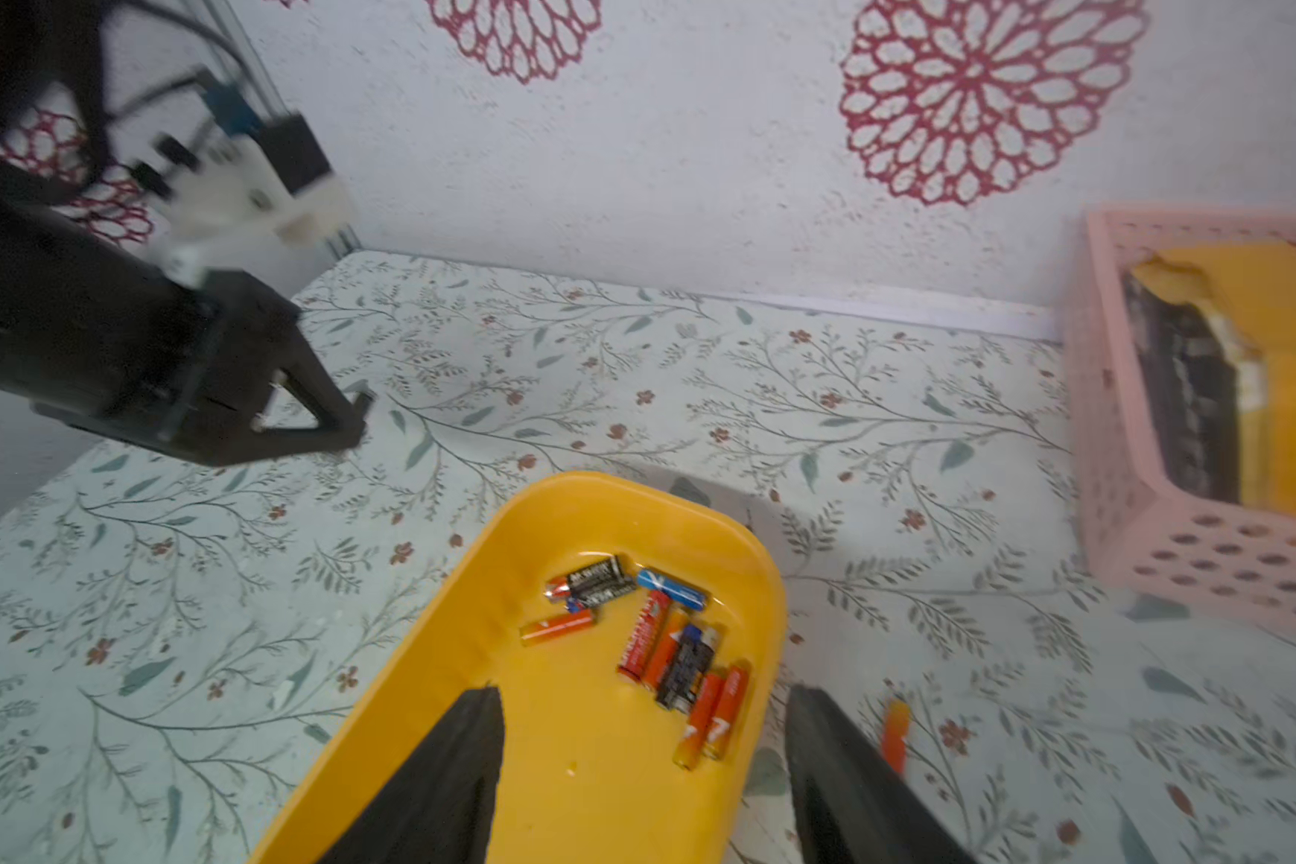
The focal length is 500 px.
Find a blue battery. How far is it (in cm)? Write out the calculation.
Location: (650, 579)
Edges: (638, 573), (705, 605)
Apparent size = √((705 - 638)² + (605 - 573)²) = 74 px
Physical size ≈ 4.5 cm
Depth = focal length × physical size / apparent size = 500 × 4.5 / 74 = 30.4 cm
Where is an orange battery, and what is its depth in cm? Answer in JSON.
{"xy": [690, 747], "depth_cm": 24.8}
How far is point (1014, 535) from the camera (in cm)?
30.1
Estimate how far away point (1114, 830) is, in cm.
21.3
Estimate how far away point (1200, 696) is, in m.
0.24
